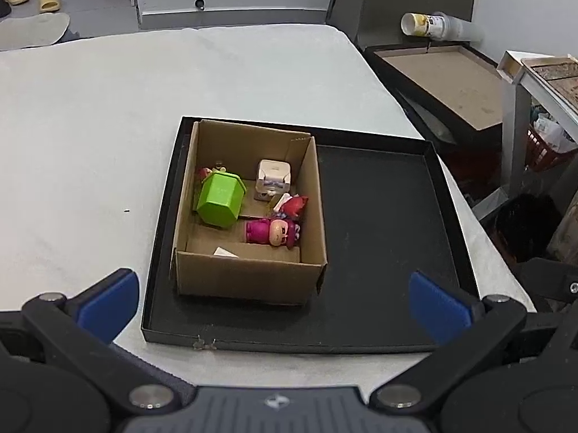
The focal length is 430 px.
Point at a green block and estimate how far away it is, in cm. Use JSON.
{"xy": [220, 197], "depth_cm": 50.3}
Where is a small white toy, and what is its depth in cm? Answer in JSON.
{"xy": [272, 176], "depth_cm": 55.0}
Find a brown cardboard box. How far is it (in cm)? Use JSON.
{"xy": [248, 275], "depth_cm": 42.4}
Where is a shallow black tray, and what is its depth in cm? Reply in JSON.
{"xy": [389, 247], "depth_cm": 56.4}
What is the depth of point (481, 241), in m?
0.584
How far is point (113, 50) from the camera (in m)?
0.804
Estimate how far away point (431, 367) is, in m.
0.066
